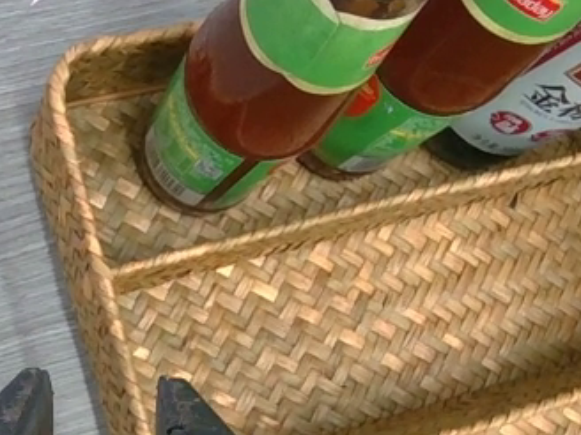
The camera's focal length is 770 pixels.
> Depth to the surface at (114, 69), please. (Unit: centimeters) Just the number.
29.1
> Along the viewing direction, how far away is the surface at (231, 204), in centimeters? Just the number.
31.4
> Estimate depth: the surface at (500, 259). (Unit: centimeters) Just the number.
38.0
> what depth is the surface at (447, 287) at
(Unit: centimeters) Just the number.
36.7
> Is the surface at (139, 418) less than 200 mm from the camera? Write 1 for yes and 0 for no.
0
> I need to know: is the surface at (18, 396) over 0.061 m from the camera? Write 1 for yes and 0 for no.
1
